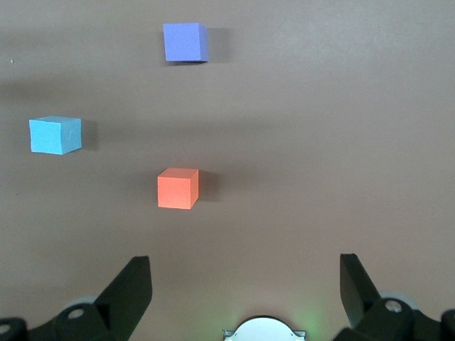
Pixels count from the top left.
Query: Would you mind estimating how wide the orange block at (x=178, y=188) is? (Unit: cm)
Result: I'd estimate 8 cm.
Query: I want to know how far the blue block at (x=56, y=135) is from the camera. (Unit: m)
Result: About 0.58 m from the camera.
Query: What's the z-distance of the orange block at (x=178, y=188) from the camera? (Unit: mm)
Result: Estimated at 594 mm.
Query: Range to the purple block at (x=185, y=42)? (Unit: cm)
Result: 53 cm or so.
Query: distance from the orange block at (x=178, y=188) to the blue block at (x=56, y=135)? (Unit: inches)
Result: The distance is about 9 in.
